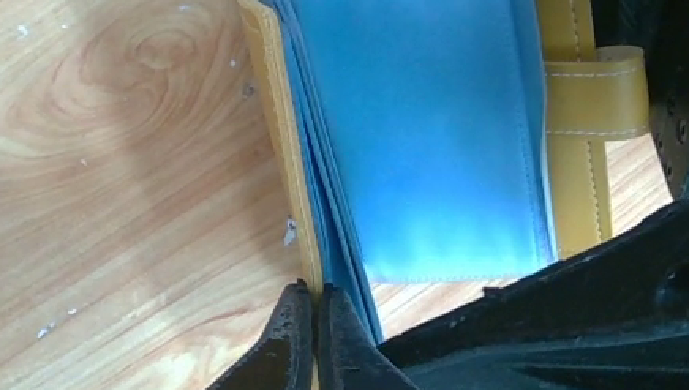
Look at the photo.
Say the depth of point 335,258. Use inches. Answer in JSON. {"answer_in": 5.8}
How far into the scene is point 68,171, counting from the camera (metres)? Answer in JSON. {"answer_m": 0.177}
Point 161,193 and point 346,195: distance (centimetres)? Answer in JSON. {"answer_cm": 5.2}
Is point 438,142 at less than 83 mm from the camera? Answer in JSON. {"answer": false}
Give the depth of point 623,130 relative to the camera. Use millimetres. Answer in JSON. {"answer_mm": 172}
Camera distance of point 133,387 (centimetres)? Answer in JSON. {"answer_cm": 20.1}
